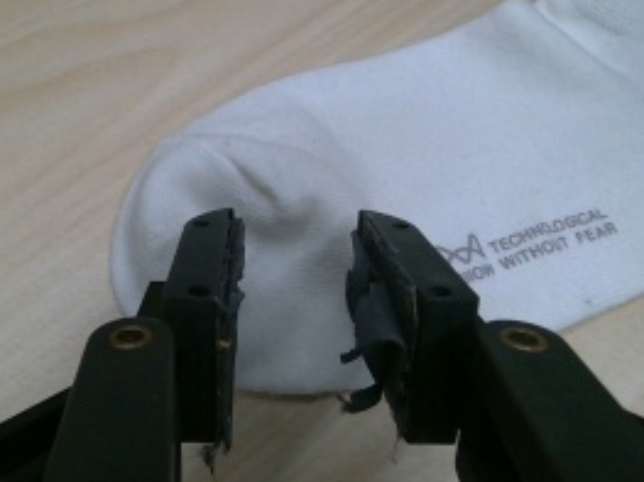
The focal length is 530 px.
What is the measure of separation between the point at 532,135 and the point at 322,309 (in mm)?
70

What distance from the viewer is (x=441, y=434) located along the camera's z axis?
0.075m

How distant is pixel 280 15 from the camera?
15.0 cm

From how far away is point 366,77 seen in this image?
0.134 m

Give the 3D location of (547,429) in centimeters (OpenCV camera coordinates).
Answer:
(2.1, 1.8, 5.5)

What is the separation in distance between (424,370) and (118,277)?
64 millimetres

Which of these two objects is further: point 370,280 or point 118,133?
point 118,133

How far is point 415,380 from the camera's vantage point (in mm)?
72

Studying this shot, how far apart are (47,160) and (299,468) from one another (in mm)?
89

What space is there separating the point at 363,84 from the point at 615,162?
6.1cm

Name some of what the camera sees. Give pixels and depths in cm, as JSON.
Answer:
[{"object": "sock", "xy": [468, 130], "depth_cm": 13.0}]

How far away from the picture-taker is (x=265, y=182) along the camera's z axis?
103 mm

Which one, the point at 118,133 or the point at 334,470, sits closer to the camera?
the point at 334,470

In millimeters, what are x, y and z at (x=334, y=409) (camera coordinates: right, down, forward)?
(2, 32, 104)

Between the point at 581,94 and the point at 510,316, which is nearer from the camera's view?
the point at 510,316

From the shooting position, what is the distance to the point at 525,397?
5.9 centimetres

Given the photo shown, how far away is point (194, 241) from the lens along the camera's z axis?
8.0cm

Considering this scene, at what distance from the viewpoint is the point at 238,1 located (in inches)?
5.90
